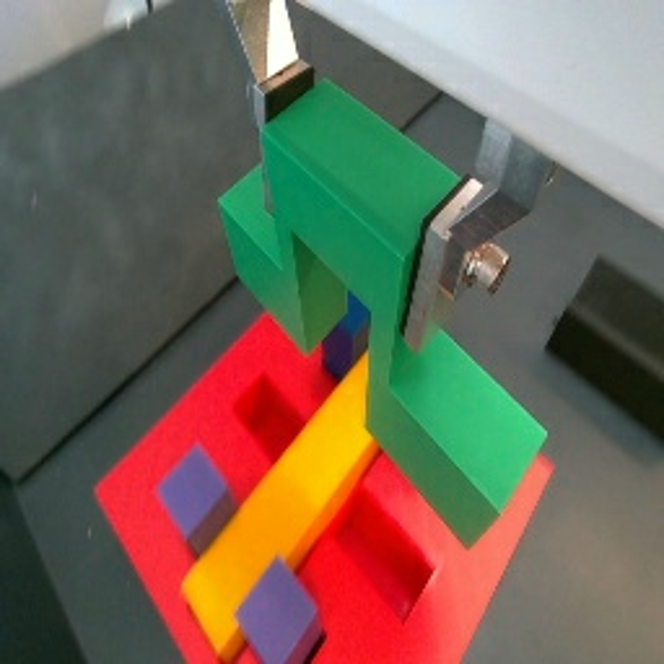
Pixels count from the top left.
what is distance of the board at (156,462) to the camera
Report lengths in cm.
29.2 cm
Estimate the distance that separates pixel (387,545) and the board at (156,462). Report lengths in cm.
17.1 cm
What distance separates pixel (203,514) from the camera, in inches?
8.7 in
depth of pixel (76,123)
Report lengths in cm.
35.7 cm
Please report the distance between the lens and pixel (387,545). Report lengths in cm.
28.7 cm
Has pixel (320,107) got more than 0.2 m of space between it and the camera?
no
